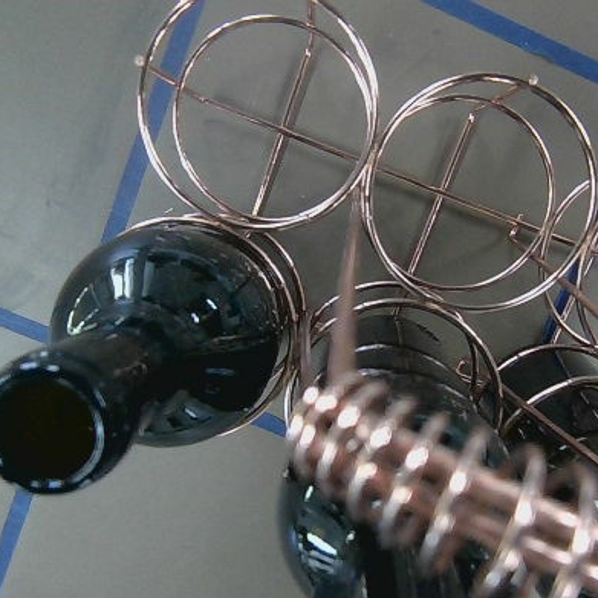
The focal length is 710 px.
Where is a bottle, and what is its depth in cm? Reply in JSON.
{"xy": [165, 351], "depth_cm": 17.6}
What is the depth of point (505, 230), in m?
0.373
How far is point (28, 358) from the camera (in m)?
0.128
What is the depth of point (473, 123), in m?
0.360
